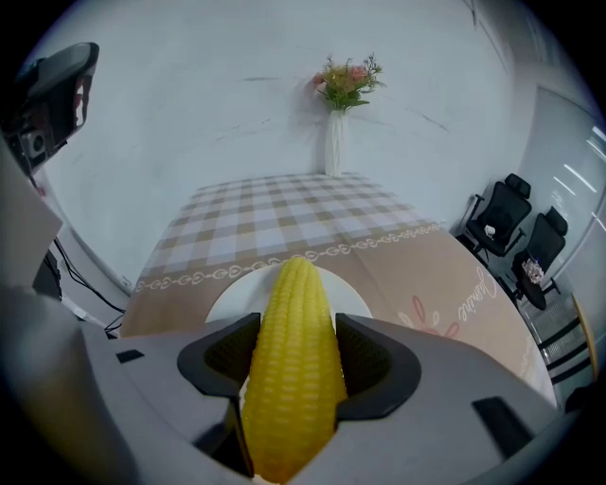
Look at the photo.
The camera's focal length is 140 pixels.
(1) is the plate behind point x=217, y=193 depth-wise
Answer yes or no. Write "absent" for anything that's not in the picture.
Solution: no
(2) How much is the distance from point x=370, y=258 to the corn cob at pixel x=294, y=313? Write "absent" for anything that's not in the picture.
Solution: about 146 mm
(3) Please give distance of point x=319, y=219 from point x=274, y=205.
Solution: about 108 mm
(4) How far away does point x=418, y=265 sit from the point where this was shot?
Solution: about 182 mm
